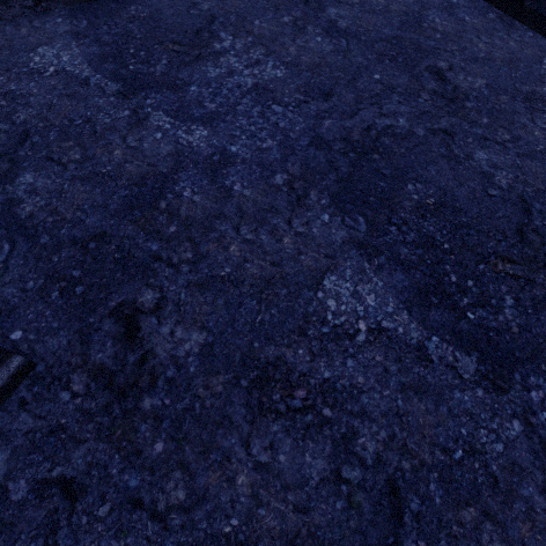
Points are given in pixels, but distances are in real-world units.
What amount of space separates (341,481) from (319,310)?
0.86 m

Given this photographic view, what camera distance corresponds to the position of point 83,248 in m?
2.34

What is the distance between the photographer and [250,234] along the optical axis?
7.88 feet

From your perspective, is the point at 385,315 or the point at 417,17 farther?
the point at 417,17

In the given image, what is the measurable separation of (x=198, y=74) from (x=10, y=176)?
65.8 inches

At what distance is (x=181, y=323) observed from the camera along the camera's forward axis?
2.11 m

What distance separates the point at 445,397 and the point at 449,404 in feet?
0.12

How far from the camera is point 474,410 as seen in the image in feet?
6.22

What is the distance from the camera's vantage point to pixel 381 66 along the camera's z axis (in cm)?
330

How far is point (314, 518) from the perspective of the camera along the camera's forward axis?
5.52 ft

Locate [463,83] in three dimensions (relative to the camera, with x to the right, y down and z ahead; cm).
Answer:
(172, -171, 320)

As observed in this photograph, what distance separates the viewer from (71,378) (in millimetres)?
1967

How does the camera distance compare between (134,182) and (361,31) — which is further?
(361,31)

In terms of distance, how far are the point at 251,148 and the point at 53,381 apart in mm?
1946

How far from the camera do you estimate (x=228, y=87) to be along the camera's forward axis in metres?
3.12

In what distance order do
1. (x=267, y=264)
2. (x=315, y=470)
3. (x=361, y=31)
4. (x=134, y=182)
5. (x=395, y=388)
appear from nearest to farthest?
(x=315, y=470) → (x=395, y=388) → (x=267, y=264) → (x=134, y=182) → (x=361, y=31)

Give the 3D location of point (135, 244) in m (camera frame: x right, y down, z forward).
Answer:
(-0.85, -0.18, 2.35)

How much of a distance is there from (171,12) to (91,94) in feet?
4.58

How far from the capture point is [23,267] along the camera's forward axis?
227 centimetres

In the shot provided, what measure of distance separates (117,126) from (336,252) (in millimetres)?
1953

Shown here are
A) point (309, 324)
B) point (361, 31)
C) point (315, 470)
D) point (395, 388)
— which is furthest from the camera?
point (361, 31)

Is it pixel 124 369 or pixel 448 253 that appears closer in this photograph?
pixel 124 369

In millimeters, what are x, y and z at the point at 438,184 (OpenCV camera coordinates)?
(1217, -648, 2627)
